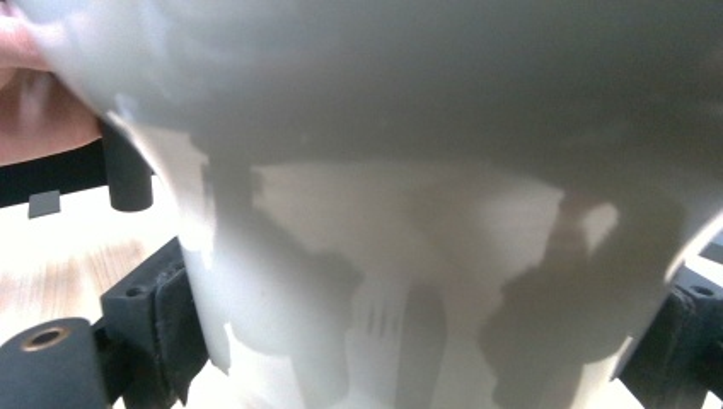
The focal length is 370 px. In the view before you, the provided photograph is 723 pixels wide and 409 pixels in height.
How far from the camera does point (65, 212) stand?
0.311 metres

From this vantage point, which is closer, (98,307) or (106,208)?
(98,307)

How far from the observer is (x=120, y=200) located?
0.792ft

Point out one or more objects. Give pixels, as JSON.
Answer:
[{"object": "tumbler", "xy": [410, 256]}]

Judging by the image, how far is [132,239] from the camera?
10.91 inches

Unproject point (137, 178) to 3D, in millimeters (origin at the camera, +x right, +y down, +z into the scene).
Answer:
(-146, -17, 241)

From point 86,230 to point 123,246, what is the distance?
4.5 centimetres

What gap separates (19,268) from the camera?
24.9cm

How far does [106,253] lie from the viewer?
265mm

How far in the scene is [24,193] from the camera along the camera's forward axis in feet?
1.140

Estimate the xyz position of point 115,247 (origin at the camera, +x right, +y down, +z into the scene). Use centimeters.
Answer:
(-18.0, 3.2, 27.0)

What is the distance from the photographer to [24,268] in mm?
249

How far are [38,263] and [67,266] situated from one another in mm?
23

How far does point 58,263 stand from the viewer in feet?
0.835

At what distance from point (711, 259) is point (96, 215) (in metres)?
0.466

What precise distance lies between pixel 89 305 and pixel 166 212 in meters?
0.103
